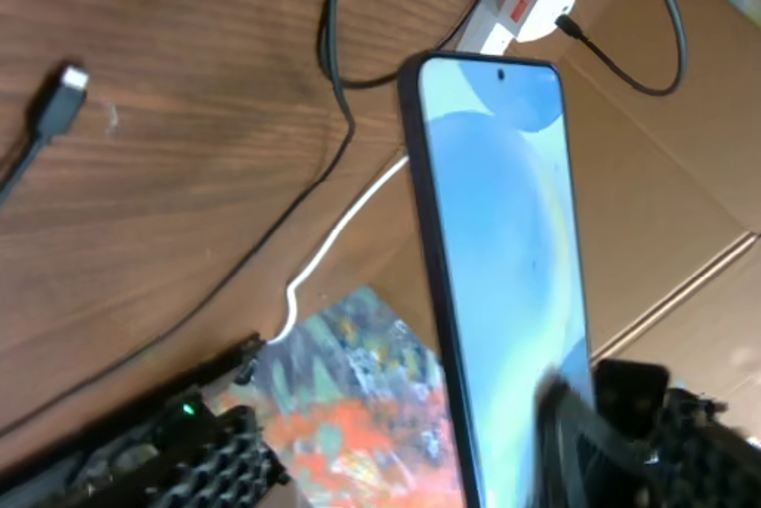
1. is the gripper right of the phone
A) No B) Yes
A)
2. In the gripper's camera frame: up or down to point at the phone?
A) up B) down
A)
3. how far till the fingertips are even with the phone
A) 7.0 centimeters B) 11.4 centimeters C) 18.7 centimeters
A)
